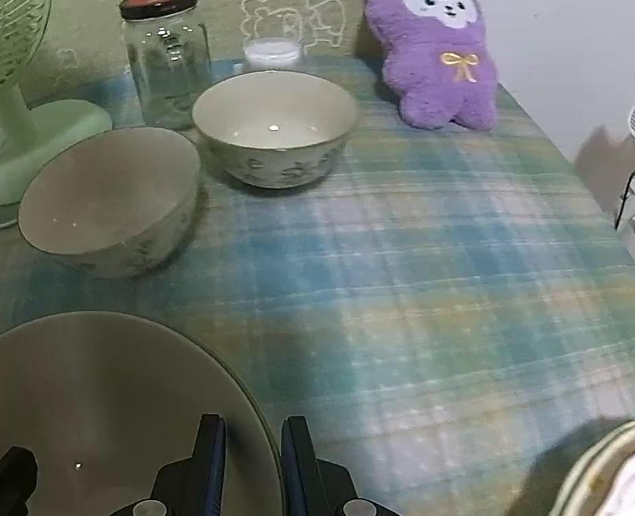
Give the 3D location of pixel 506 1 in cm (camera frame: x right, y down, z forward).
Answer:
(26.7, -35.5, 46.0)

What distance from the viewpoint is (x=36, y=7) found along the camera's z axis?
21.6cm

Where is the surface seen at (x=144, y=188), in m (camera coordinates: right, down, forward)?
(-0.123, -0.054, 0.287)

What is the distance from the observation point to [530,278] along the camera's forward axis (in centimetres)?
30.6

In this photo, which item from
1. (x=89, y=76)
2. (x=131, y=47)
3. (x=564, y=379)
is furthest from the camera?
(x=89, y=76)

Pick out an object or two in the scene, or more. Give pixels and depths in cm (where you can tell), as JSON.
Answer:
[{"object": "glass jar", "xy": [166, 58]}, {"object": "purple plush rabbit", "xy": [441, 51], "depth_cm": 38.4}]

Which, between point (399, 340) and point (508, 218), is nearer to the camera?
point (399, 340)

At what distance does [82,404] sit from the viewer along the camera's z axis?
0.129m

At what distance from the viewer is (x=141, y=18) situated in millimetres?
302

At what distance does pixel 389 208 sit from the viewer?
1.114ft

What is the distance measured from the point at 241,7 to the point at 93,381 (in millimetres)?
460

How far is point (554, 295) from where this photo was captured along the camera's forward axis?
0.298 meters

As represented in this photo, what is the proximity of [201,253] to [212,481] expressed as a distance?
0.231 meters

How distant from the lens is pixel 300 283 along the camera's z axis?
28.6cm

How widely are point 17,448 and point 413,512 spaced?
0.636ft

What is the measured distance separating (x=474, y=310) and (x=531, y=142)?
0.896ft

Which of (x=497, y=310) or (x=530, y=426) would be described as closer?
(x=530, y=426)

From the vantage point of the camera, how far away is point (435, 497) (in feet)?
0.657
